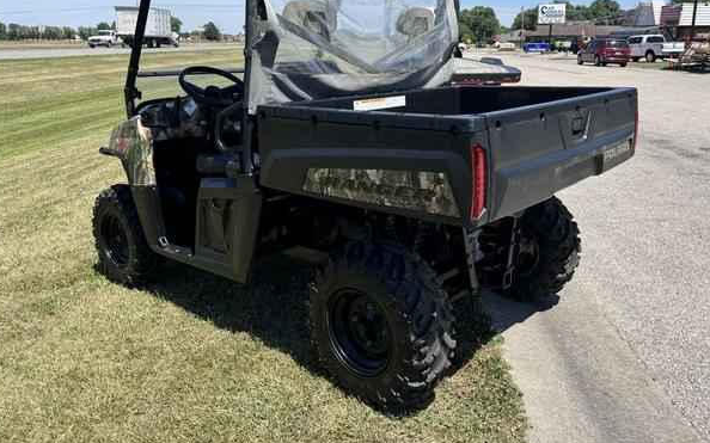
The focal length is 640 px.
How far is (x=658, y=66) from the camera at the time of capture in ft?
119

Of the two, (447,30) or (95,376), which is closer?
(95,376)

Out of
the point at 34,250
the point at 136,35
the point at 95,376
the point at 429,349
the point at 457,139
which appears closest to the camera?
the point at 457,139

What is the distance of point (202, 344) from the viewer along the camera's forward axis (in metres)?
3.83

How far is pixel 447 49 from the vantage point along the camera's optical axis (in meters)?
4.51

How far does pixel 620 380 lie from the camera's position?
3.36m

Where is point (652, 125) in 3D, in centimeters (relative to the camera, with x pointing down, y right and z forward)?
(-182, 566, 1206)

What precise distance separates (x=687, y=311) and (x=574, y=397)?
1408 mm

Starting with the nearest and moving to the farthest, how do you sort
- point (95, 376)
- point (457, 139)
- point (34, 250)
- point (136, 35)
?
point (457, 139), point (95, 376), point (136, 35), point (34, 250)

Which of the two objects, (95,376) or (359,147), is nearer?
(359,147)

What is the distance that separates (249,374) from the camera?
11.4ft

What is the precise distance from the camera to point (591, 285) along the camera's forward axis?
4.63m

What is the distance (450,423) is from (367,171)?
1.25 metres

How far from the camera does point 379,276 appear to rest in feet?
9.62

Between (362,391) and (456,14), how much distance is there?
2822 mm

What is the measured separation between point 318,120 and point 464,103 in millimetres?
2041

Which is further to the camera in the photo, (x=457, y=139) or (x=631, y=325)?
(x=631, y=325)

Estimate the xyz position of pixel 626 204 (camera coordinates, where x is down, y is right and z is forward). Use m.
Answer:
(-0.18, 2.89, 6.74)

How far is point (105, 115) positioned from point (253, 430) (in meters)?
14.3

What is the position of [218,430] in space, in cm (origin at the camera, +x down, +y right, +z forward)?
(97, -64, 301)

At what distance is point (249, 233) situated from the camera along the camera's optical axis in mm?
3491

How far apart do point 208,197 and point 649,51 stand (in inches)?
1761

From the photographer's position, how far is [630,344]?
375cm
